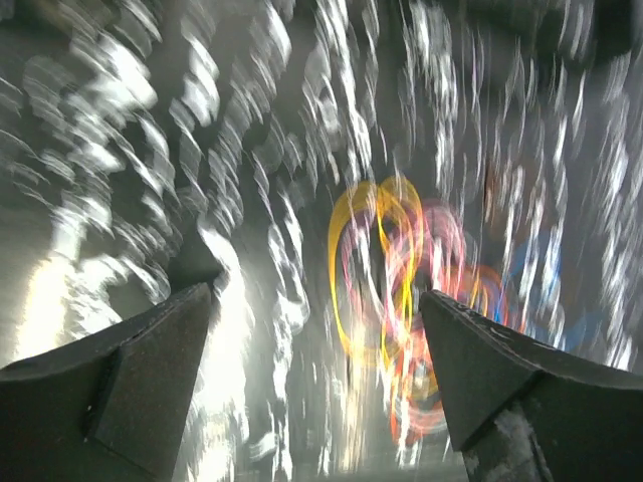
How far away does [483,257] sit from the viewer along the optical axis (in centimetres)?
41.8

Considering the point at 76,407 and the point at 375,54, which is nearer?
the point at 76,407

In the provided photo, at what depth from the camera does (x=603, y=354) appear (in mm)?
501

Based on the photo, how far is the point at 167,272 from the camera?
0.283 m

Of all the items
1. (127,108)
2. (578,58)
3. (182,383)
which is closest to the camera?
(182,383)

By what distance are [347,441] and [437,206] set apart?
0.776ft

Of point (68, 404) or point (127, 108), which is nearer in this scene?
point (68, 404)

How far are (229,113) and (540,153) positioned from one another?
1.215 ft

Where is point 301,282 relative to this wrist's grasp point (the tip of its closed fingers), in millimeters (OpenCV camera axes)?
(-16, 12, 178)

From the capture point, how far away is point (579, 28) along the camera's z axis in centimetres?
51.5

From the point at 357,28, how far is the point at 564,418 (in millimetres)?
379

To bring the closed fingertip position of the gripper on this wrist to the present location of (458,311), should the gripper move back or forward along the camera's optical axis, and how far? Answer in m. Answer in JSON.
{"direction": "back", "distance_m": 0.035}

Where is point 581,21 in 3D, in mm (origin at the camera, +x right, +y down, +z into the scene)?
(344, -297, 516)

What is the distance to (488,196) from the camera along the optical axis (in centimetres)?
42.6

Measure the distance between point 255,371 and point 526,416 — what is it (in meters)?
0.258

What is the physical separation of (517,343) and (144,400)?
0.088 metres

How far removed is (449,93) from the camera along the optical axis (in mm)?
410

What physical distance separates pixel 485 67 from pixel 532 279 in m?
0.247

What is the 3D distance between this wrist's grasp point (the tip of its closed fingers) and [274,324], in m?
0.176

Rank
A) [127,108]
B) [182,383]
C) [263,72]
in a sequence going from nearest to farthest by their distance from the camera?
[182,383]
[127,108]
[263,72]

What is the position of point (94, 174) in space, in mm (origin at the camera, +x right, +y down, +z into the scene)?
(-156, -48, 266)

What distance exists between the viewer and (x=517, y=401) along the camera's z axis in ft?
0.260

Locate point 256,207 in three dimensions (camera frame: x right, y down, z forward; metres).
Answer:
(-0.053, -0.030, 0.314)

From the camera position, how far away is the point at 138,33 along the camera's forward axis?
283 millimetres

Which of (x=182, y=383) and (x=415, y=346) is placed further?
(x=415, y=346)

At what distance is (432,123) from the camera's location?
15.65 inches

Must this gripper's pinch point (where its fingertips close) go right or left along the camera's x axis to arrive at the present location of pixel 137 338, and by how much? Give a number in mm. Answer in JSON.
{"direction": "left", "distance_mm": 40}
